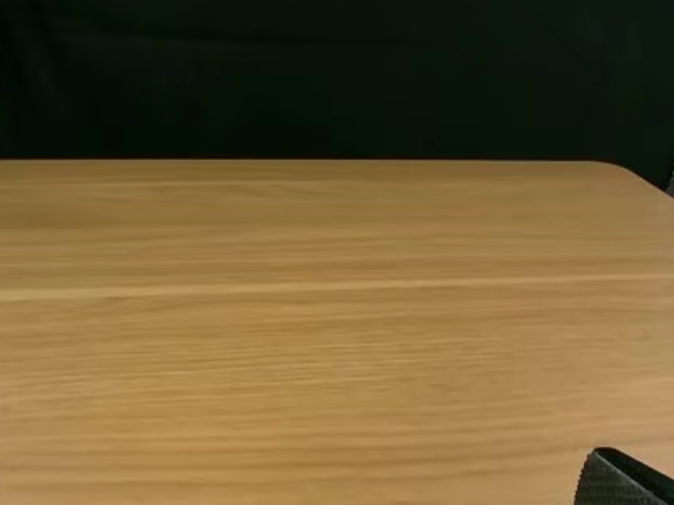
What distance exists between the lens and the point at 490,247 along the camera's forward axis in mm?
507

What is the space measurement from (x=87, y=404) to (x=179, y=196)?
25.5 centimetres

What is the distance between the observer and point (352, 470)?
0.970 ft

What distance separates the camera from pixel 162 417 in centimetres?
31.0

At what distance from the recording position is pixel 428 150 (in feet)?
2.556

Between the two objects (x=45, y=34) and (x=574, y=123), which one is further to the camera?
(x=574, y=123)

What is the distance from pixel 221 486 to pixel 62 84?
0.531 m

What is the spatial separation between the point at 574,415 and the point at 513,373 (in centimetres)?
3.9

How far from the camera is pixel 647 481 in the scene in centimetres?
8.2

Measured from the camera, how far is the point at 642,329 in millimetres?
428

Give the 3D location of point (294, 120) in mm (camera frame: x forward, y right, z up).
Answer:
(724, -50, 153)

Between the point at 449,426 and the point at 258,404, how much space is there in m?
0.099

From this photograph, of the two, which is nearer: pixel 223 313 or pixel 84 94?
pixel 223 313

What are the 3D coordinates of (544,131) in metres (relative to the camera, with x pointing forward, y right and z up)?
(0.799, 0.252, 0.149)

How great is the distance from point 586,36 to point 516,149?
0.146m

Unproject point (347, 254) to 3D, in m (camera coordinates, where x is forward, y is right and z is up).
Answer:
(0.473, 0.007, -0.001)

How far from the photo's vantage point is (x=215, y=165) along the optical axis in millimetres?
596

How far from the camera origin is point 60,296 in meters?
0.387

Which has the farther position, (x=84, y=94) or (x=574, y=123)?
(x=574, y=123)

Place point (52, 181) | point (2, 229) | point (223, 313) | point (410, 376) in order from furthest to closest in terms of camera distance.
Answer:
point (52, 181) > point (2, 229) > point (223, 313) > point (410, 376)

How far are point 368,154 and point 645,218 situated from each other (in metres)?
0.311

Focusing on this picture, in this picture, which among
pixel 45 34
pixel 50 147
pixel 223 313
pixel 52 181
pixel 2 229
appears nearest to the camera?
pixel 223 313

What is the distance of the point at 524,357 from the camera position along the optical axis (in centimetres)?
38.8
